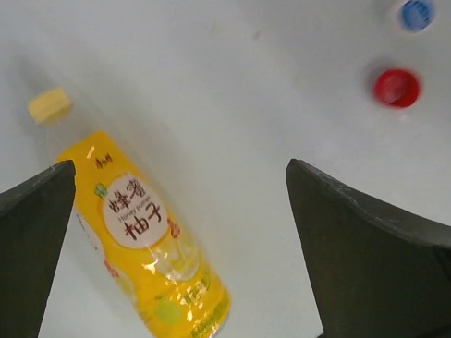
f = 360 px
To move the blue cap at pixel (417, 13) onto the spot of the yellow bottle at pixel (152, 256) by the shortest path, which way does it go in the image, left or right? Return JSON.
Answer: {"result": "left"}
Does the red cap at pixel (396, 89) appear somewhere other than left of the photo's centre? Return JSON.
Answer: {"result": "yes"}
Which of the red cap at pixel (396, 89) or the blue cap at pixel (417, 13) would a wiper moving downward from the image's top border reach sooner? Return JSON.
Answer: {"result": "the blue cap"}
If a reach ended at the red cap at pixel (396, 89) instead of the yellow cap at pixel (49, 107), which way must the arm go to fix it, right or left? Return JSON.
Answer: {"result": "left"}
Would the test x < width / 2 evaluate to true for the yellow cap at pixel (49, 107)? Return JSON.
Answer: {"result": "yes"}
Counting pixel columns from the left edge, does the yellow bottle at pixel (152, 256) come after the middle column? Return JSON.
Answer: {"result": "no"}
